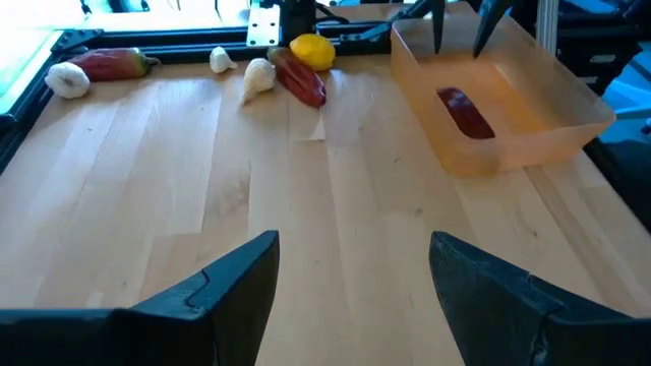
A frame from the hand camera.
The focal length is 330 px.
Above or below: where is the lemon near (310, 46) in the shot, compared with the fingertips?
above

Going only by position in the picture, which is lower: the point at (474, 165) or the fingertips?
the fingertips

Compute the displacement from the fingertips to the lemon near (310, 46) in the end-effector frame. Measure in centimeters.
left by 3.8, then up by 8.4, then forward by 42.7

